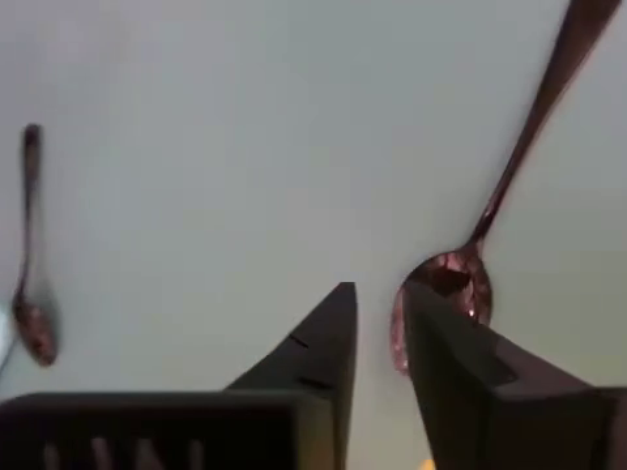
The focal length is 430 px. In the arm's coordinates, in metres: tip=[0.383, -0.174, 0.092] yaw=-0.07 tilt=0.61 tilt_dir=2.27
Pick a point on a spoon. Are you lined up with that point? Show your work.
Spoon: pixel (452, 272)
Spot straight below the gripper: (453, 288)
Gap right in the image ≈ 0.000 m
Gap up in the image ≈ 0.007 m
Image right, in the arm's axes = (cos(yaw), sin(yaw)) = (cos(-0.07), sin(-0.07)) = (0.998, -0.070)
Image up, in the arm's axes = (-sin(yaw), cos(yaw)) = (0.070, 0.998)
Move = gap right * image right + gap up * image up = 0.000 * (0.998, -0.070) + 0.007 * (0.070, 0.998) = (0.000, 0.007) m
Target = tip + move = (0.383, -0.174) + (0.000, 0.007) = (0.383, -0.167) m
Length of the move = sqrt(0.000^2 + 0.007^2) = 0.007 m
Lined up (within 0.02 m)? 0.007 < 0.02, so yes
